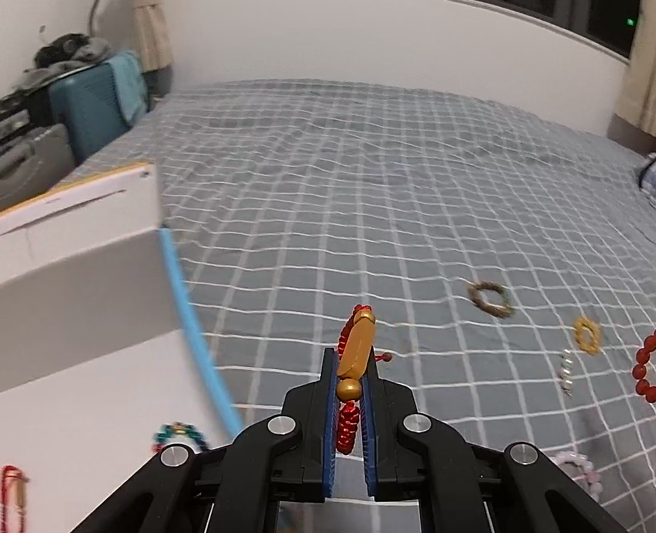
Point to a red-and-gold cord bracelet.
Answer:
(355, 359)

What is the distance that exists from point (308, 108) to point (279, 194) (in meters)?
0.471

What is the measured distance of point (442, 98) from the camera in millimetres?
973

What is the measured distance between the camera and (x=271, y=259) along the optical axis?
419 millimetres

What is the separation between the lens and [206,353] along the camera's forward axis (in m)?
0.173

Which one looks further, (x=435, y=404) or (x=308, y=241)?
(x=308, y=241)

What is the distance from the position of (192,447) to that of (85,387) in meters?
0.134

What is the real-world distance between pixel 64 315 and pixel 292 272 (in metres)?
0.255

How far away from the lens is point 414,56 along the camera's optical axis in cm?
96.9

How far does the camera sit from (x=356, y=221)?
50.4 centimetres

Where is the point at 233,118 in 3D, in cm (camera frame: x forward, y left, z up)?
(86.8, 26.6, 41.0)

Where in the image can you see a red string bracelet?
(12,504)

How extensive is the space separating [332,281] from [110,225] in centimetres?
33.2

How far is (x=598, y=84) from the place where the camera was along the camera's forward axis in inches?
34.13

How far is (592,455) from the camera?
0.213m

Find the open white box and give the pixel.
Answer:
(42, 359)

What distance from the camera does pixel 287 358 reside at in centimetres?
30.2

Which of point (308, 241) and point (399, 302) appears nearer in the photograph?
point (399, 302)

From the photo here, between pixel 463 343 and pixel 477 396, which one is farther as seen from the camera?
pixel 463 343

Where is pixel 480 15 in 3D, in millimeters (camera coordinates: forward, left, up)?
(835, -489, 845)
